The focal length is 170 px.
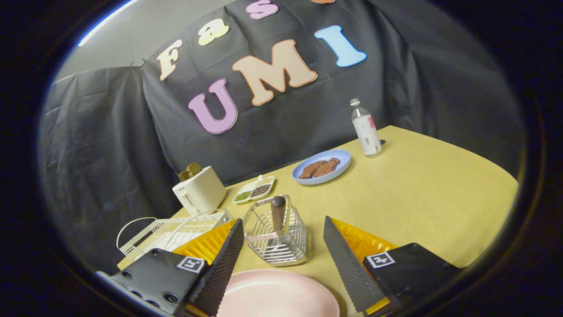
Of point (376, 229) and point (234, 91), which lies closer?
point (376, 229)

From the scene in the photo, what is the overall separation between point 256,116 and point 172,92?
2.235ft

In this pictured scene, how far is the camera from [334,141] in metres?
0.763

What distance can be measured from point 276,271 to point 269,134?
2.428ft

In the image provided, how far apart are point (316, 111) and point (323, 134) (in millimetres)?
130

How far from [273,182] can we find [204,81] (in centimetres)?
79.1

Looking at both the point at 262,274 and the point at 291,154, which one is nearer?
the point at 262,274

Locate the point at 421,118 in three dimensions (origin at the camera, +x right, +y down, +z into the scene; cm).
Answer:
(67.9, -22.4, 56.2)

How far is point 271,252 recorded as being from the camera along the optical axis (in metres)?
0.211

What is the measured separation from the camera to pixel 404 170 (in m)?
0.299

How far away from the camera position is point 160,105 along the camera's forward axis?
913 mm

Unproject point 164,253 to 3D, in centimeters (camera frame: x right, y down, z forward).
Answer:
(-7.0, 6.5, 6.2)

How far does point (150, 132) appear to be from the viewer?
3.077ft

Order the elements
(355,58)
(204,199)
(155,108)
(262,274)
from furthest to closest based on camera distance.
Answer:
(155,108) → (355,58) → (204,199) → (262,274)

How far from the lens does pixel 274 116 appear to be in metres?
0.807

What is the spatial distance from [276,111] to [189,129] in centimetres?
58.3

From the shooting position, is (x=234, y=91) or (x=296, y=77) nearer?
(x=296, y=77)

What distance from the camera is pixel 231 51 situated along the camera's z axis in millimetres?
719

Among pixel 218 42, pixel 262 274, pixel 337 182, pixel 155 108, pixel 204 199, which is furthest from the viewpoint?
pixel 155 108

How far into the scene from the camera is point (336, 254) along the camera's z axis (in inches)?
3.88

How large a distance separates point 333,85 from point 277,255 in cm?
77.4

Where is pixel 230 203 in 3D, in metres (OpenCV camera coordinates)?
(-0.196, 0.197, 0.595)

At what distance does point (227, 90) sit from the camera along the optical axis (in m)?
0.807
